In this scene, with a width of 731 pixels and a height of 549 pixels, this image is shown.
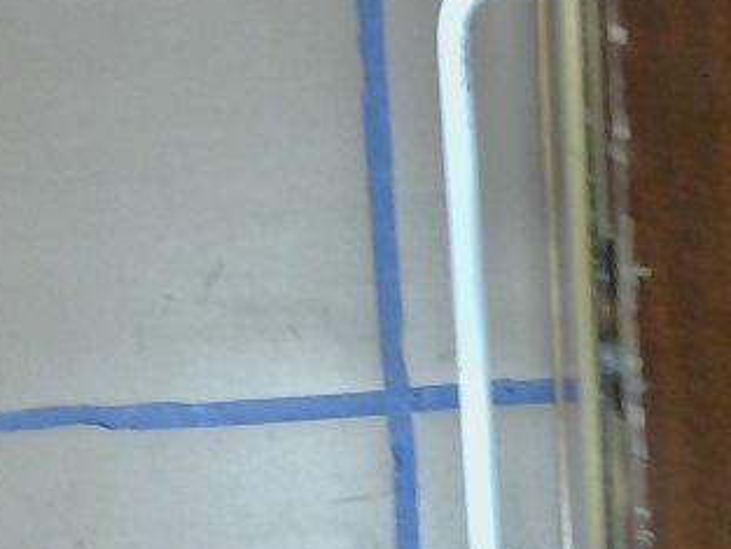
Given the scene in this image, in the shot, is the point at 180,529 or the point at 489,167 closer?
the point at 489,167

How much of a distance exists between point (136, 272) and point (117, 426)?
6.3 cm

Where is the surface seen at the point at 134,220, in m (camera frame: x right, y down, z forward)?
(-0.090, -0.021, 0.439)

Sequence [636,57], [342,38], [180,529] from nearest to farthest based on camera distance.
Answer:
[636,57]
[342,38]
[180,529]

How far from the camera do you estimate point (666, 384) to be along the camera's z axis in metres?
0.214

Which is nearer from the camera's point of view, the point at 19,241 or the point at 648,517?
the point at 648,517

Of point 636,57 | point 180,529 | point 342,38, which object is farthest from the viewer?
point 180,529

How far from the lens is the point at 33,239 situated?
44.3cm

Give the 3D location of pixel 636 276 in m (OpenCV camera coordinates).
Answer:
(0.054, 0.000, 0.212)

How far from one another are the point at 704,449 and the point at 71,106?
0.304 metres

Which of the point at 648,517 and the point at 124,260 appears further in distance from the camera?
the point at 124,260

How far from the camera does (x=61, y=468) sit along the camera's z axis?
0.453 meters

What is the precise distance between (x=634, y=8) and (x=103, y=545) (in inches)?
13.23

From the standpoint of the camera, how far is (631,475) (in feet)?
0.722

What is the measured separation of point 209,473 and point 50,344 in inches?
3.20

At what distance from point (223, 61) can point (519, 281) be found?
144 mm

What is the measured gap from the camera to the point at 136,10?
430 millimetres

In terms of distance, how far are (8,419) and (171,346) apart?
73mm

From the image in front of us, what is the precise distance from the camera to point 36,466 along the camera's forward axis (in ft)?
1.488

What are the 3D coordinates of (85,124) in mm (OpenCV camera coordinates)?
(-108, -58, 437)

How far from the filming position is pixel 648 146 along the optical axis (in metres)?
0.209

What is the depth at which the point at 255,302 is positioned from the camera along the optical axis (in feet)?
1.437

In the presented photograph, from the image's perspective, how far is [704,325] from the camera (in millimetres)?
212
